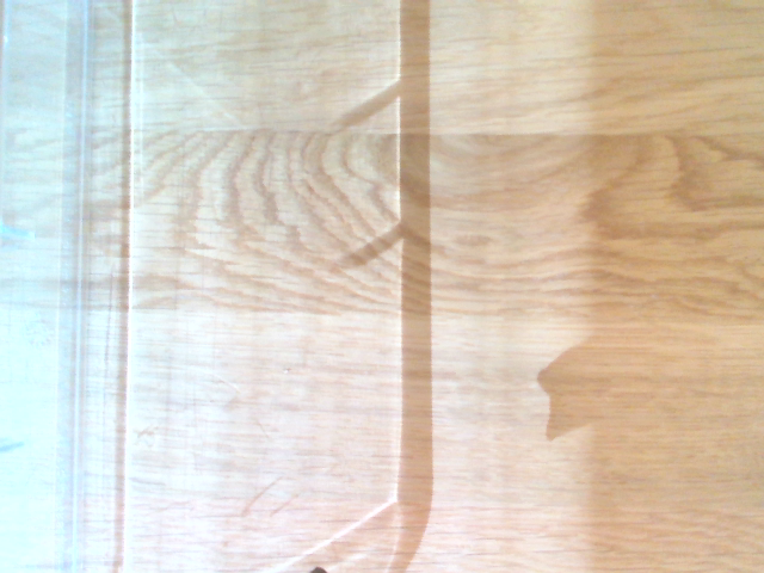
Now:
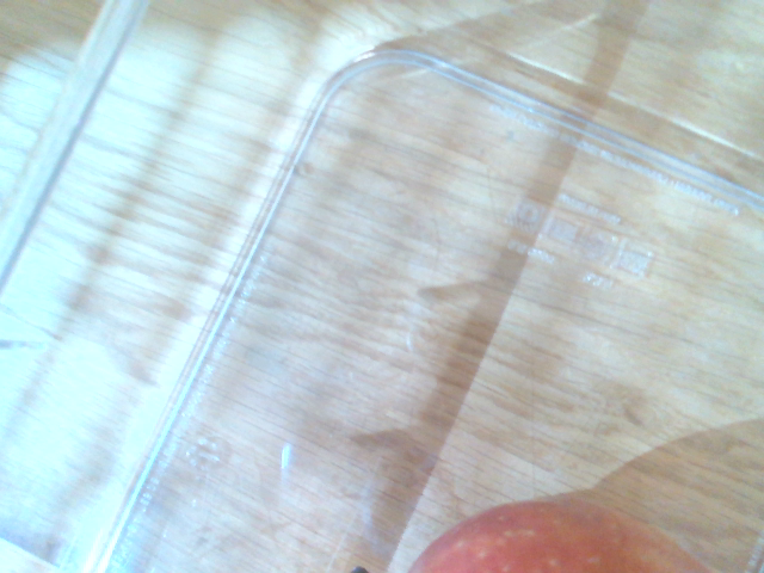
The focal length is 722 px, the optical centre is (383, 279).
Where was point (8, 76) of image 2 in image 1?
out of view
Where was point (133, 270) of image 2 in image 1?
out of view
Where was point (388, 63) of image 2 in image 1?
out of view
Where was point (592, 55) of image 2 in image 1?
out of view
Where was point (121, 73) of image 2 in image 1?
out of view
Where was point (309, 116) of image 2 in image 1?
out of view
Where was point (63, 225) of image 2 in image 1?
out of view
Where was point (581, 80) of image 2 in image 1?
out of view
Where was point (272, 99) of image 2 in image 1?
out of view
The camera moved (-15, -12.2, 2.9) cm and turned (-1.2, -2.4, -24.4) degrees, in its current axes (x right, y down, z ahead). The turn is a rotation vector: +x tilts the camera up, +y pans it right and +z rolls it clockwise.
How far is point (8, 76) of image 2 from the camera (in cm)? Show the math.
In image 1: out of view, so can't triangulate
Estimated depth ≈ 38.3 cm
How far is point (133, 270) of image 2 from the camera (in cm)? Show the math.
In image 1: out of view, so can't triangulate
Estimated depth ≈ 37.4 cm
